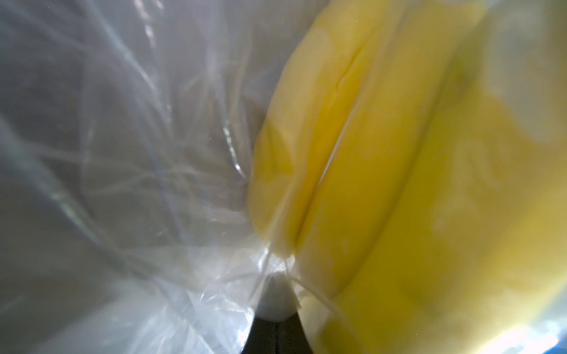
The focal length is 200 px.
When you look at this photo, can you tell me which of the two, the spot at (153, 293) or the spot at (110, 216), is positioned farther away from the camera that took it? The spot at (153, 293)
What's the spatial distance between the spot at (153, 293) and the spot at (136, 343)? 0.025 m
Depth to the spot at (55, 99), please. 0.044 m
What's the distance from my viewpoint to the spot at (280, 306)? 0.075 m
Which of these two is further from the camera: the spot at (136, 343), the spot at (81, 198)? The spot at (136, 343)
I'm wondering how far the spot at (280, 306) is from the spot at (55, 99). 0.086 m
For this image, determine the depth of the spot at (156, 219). 0.073 m
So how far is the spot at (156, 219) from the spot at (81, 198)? 0.023 m
